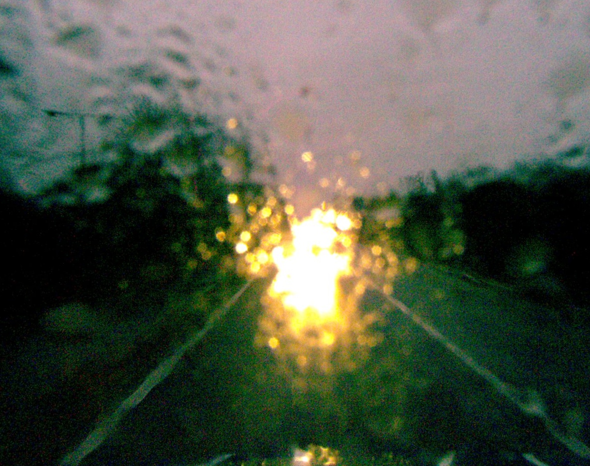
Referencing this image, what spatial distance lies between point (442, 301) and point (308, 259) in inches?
781

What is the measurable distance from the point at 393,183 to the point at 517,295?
973cm

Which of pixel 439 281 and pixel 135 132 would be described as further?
pixel 135 132

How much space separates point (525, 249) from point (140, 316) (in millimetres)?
16150

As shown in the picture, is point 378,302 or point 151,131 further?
point 151,131

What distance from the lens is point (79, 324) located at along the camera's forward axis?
917 centimetres

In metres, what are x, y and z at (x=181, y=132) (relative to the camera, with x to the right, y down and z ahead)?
(-15.84, -13.98, 61.88)

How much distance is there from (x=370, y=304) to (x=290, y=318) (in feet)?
6.08

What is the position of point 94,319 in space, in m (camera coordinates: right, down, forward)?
(-4.29, 1.87, 9.56)

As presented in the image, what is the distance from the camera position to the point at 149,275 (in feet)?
55.5

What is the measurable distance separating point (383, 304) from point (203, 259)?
17207mm

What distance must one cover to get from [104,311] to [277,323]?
5056 mm

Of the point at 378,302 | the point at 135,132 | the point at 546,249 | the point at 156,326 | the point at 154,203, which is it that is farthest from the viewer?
the point at 135,132

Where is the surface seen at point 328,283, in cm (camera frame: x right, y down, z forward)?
(99, 150, 1296)

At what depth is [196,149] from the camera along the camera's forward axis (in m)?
69.4

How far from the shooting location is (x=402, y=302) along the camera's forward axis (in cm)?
943

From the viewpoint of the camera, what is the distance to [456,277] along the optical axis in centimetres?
1561

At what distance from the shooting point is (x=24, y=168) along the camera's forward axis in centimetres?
1626

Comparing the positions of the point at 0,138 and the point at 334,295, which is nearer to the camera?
the point at 334,295

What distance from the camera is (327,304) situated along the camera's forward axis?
938 cm

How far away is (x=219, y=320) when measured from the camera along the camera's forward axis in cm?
829

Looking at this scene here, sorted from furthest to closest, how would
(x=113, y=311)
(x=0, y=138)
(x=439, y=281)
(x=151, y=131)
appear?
1. (x=151, y=131)
2. (x=0, y=138)
3. (x=439, y=281)
4. (x=113, y=311)

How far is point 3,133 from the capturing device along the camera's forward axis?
18.5 metres
